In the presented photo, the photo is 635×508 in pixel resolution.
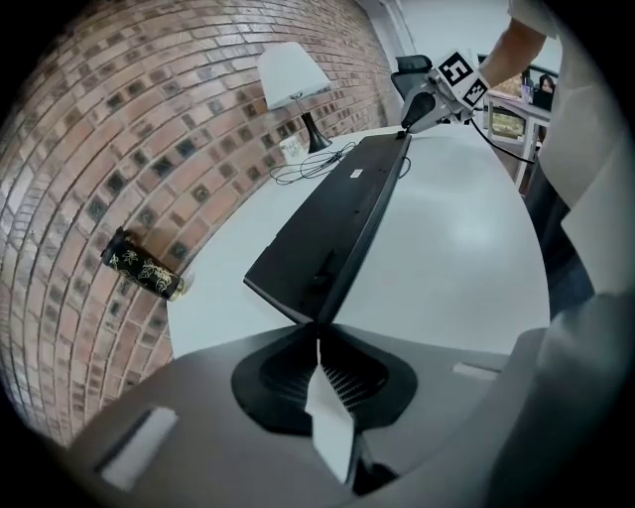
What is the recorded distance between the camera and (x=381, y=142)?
26.8 cm

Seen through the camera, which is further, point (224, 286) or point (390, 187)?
point (224, 286)

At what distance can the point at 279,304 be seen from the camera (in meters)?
0.140

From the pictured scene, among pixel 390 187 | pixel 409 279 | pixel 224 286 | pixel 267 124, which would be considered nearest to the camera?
pixel 409 279

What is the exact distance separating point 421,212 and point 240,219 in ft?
1.252

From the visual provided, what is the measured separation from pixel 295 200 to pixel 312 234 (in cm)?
14.5

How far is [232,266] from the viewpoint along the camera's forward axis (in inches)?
9.54

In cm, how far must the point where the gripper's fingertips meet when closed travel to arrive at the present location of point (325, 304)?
2.2

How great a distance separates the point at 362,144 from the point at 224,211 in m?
0.414

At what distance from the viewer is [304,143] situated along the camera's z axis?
0.555 metres

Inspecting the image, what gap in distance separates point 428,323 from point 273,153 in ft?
1.981

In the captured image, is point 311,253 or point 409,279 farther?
point 311,253

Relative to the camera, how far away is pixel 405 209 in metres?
0.164

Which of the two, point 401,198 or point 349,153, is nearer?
point 401,198

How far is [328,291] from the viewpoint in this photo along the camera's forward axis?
132 mm

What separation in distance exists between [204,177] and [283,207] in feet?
0.882

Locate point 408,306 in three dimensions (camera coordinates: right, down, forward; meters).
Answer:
(0.074, 0.044, 0.106)

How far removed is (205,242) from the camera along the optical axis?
375 millimetres

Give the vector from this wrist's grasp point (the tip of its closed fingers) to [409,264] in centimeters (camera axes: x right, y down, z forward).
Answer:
(7.8, -4.2, 1.5)

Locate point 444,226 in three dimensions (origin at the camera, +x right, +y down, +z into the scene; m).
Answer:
(0.135, -0.027, 0.129)

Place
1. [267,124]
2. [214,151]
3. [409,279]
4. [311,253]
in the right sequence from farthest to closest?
[267,124]
[214,151]
[311,253]
[409,279]

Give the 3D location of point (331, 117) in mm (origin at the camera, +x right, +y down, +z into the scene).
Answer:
(83, -720, 639)

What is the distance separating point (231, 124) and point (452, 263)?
0.591 meters

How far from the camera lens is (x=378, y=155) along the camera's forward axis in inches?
9.24

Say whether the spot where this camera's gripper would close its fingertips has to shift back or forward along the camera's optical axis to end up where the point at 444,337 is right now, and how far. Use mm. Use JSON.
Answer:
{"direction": "back", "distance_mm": 30}

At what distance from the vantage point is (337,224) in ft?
0.556

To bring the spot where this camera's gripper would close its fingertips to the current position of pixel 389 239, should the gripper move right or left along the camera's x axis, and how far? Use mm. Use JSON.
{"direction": "right", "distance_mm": 70}
